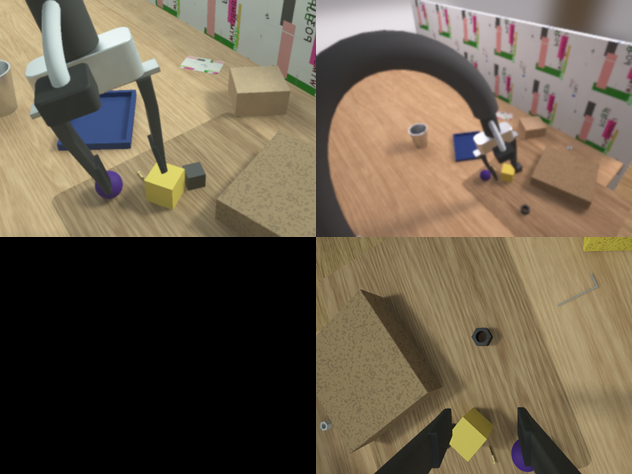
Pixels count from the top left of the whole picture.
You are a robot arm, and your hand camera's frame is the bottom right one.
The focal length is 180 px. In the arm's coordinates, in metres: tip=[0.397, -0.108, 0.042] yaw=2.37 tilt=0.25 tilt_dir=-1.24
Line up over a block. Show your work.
Block: at (470, 433)
Spot straight below the gripper: (503, 394)
Offset right in the image ≈ -0.037 m
Offset up in the image ≈ -0.043 m
Image right, in the arm's axes = (cos(yaw), sin(yaw)) = (cos(2.37), sin(2.37)) = (-0.717, 0.697)
Image up, in the arm's axes = (-sin(yaw), cos(yaw)) = (-0.697, -0.717)
Move = offset right × image right + offset up × image up = -0.037 × (-0.717, 0.697) + (-0.043) × (-0.697, -0.717) = (0.056, 0.005) m
New position = tip + move = (0.397, -0.108) + (0.056, 0.005) = (0.453, -0.103) m
Distance to move = √(0.056² + 0.005²) = 0.056 m
Lined up to begin with (within 0.02 m)? 0.056 ≥ 0.02, so no
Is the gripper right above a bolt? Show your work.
Bolt: at (492, 456)
Spot straight below the gripper: (503, 394)
Offset right in the image ≈ -0.017 m
Offset up in the image ≈ -0.092 m
Image right, in the arm's axes = (cos(yaw), sin(yaw)) = (cos(2.37), sin(2.37)) = (-0.717, 0.697)
Image up, in the arm's axes = (-sin(yaw), cos(yaw)) = (-0.697, -0.717)
Move = offset right × image right + offset up × image up = -0.017 × (-0.717, 0.697) + (-0.092) × (-0.697, -0.717) = (0.076, 0.054) m
New position = tip + move = (0.397, -0.108) + (0.076, 0.054) = (0.473, -0.054) m
Distance to move = √(0.076² + 0.054²) = 0.093 m
Lined up (within 0.02 m)? 0.093 ≥ 0.02, so no
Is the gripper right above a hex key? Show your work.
Hex key: at (583, 293)
Spot straight below the gripper: (503, 394)
Offset right in the image ≈ 0.109 m
Offset up in the image ≈ 0.139 m
Image right, in the arm's axes = (cos(yaw), sin(yaw)) = (cos(2.37), sin(2.37)) = (-0.717, 0.697)
Image up, in the arm's axes = (-sin(yaw), cos(yaw)) = (-0.697, -0.717)
Move = offset right × image right + offset up × image up = 0.109 × (-0.717, 0.697) + 0.139 × (-0.697, -0.717) = (-0.175, -0.024) m
New position = tip + move = (0.397, -0.108) + (-0.175, -0.024) = (0.222, -0.132) m
Distance to move = √((-0.175)² + (-0.024)²) = 0.177 m
Lined up (within 0.02 m)? 0.177 ≥ 0.02, so no
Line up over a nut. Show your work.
Nut: at (477, 334)
Spot straight below the gripper: (503, 394)
Offset right in the image ≈ -0.037 m
Offset up in the image ≈ 0.088 m
Image right, in the arm's axes = (cos(yaw), sin(yaw)) = (cos(2.37), sin(2.37)) = (-0.717, 0.697)
Image up, in the arm's axes = (-sin(yaw), cos(yaw)) = (-0.697, -0.717)
Move = offset right × image right + offset up × image up = -0.037 × (-0.717, 0.697) + 0.088 × (-0.697, -0.717) = (-0.035, -0.089) m
New position = tip + move = (0.397, -0.108) + (-0.035, -0.089) = (0.362, -0.197) m
Distance to move = √((-0.035)² + (-0.089)²) = 0.096 m
Lined up to begin with (within 0.02 m)? 0.096 ≥ 0.02, so no
